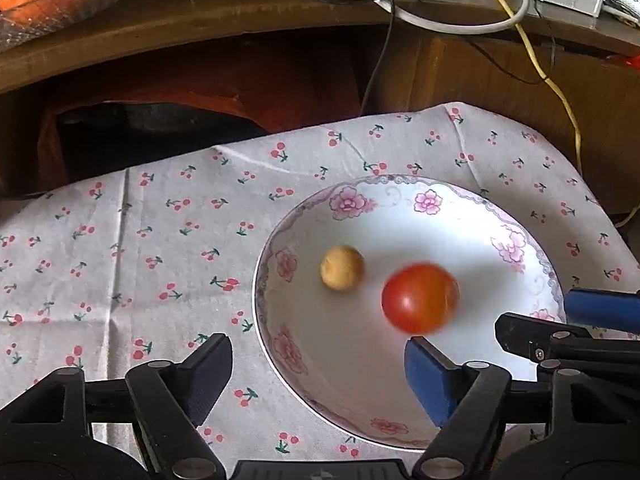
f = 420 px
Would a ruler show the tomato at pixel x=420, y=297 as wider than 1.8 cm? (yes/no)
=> yes
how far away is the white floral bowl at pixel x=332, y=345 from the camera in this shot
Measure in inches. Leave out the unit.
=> 9.0
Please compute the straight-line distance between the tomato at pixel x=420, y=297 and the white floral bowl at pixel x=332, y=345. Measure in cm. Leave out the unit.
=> 5.5
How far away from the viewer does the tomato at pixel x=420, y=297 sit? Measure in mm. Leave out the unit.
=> 218
